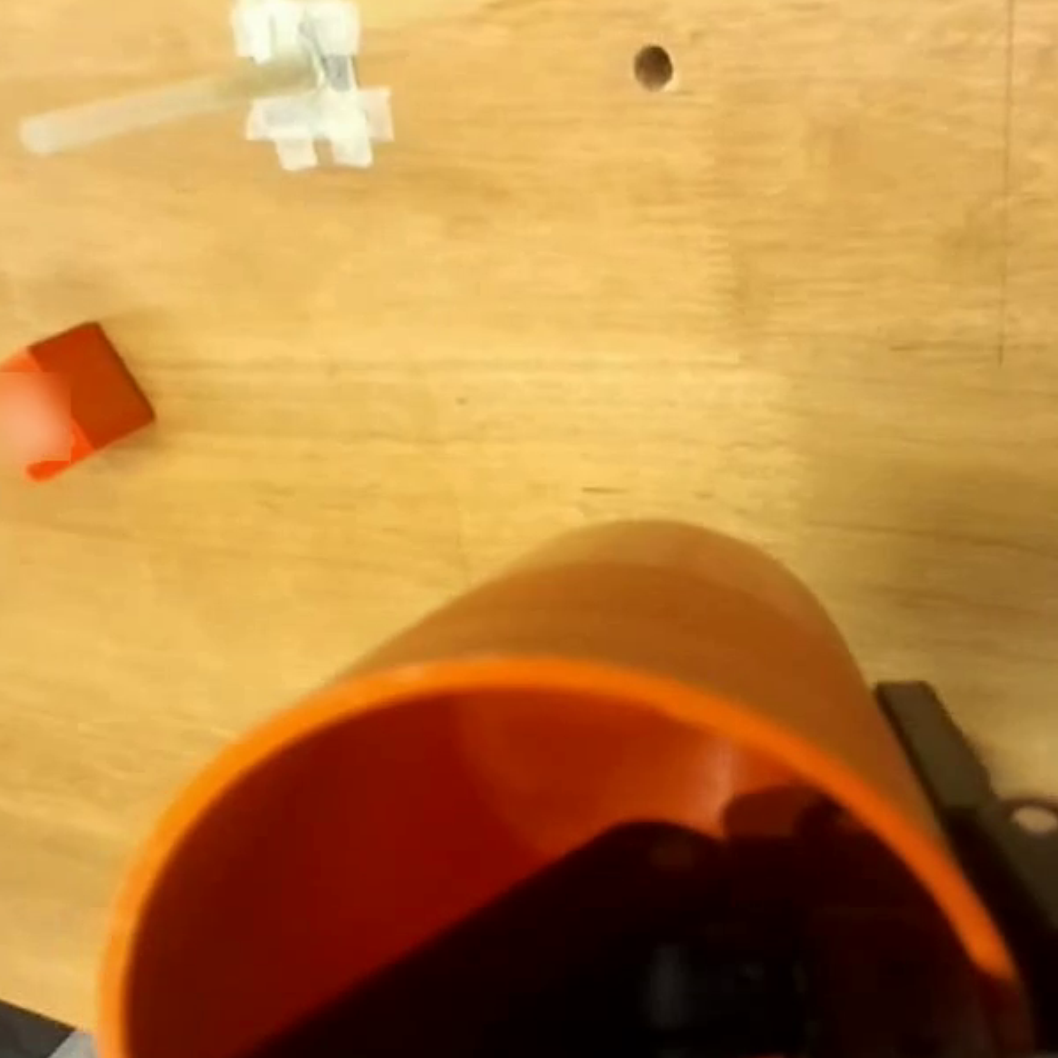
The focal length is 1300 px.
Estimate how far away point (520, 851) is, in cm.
19.5
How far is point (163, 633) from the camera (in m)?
0.48
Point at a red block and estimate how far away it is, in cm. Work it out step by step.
Pixel: (59, 394)
Endpoints: (0, 438), (123, 364)
Span in the image = sqrt((123 - 0)^2 + (438 - 364)^2) = 144 px
Physical span: about 4.6 cm
Distance = focal length * physical span / span in the image = 1300 * 4.6 / 144 = 41.5 cm
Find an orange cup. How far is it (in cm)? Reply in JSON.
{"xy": [562, 722], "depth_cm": 18.5}
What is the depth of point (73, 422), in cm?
40.3
